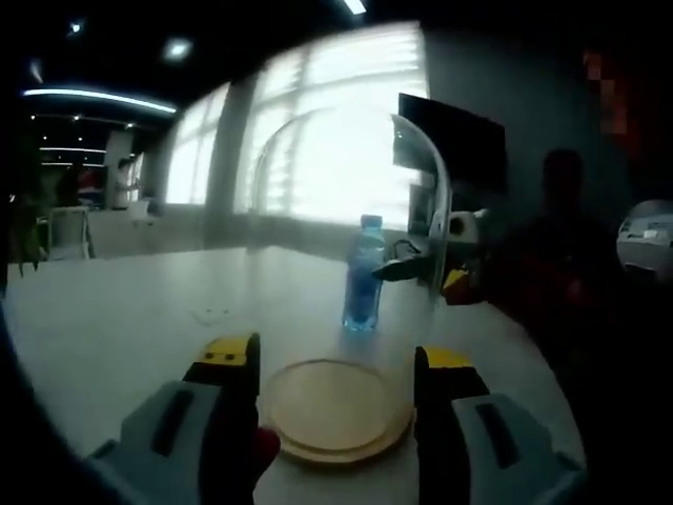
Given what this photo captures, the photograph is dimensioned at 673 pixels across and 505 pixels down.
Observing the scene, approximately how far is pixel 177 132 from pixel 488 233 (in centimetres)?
436.5

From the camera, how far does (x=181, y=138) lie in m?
2.610

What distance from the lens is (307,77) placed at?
65.34 inches

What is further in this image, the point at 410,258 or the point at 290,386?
the point at 410,258

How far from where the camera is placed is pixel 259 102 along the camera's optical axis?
1917 millimetres

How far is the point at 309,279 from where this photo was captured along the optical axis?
718mm

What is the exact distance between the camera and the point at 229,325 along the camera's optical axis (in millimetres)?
343

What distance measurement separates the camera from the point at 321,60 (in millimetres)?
1584

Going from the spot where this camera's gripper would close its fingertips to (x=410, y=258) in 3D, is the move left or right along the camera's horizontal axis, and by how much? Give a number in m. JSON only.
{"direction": "right", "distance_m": 0.103}

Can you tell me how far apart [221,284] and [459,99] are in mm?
1587

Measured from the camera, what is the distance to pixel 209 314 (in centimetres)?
36.7

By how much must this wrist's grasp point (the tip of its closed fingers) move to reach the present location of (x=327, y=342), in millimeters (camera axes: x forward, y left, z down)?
(222, 22, 112)

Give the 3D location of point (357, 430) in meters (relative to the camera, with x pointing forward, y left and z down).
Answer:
(0.152, -0.014, 0.171)

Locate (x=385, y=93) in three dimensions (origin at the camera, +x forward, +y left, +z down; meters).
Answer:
(1.372, -0.325, -1.143)

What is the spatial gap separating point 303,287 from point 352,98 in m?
1.565

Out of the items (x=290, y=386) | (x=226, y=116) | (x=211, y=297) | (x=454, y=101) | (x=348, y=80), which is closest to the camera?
(x=290, y=386)

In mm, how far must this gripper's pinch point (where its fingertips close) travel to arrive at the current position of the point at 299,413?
129

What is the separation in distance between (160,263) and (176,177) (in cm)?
301.6

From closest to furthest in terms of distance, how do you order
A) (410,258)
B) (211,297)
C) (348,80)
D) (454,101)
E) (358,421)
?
(358,421) → (410,258) → (211,297) → (454,101) → (348,80)

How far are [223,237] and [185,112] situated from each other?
2.648 m

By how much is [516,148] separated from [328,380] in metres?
1.336

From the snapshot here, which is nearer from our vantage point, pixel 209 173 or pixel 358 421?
pixel 358 421

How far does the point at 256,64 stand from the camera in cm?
194.8

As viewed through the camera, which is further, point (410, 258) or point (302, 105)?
point (302, 105)

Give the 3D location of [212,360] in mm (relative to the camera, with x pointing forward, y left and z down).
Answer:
(73, 55, 49)

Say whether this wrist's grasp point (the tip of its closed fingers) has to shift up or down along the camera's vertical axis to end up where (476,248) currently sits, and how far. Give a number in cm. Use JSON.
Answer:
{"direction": "up", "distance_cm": 4.5}

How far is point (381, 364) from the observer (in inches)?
11.49
